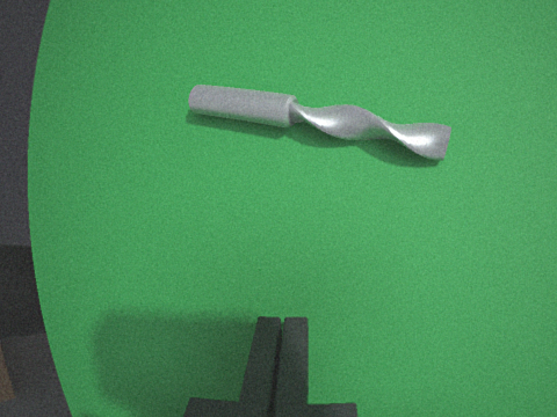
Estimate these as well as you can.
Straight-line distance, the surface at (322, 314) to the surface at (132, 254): 0.087 m.
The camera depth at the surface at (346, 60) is 0.118 m.
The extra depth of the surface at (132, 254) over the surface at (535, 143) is 0.049 m.
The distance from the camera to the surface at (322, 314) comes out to 0.110 m.
